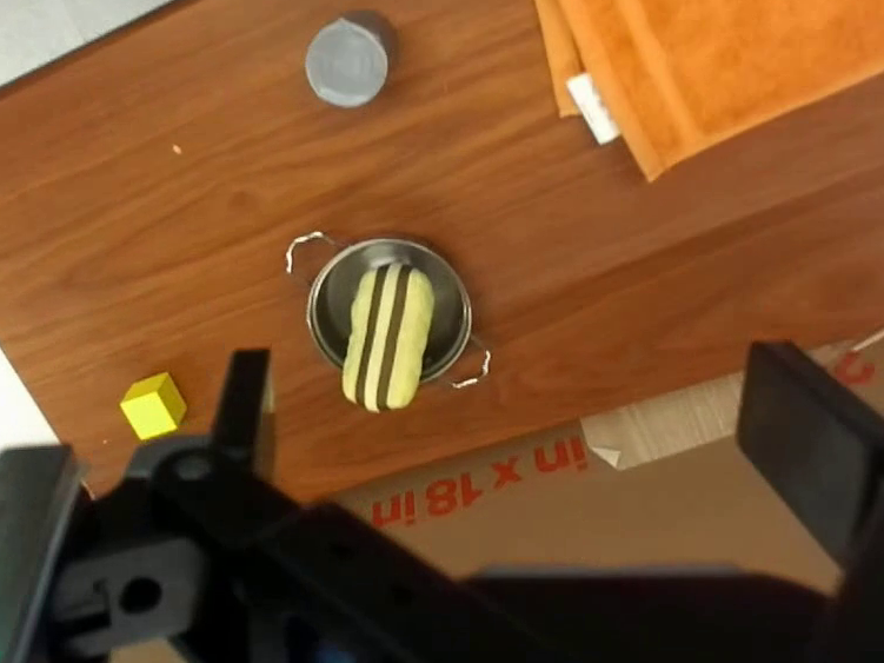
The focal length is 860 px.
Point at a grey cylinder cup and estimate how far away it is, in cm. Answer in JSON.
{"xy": [347, 64], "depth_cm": 43.9}
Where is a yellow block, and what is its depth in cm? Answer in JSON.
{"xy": [153, 405], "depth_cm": 57.5}
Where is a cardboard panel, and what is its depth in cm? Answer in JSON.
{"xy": [545, 531], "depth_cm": 50.9}
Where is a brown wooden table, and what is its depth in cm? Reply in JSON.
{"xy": [98, 237], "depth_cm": 56.5}
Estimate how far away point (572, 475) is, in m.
0.539
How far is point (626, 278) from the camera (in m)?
0.527
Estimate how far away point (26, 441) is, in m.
1.545
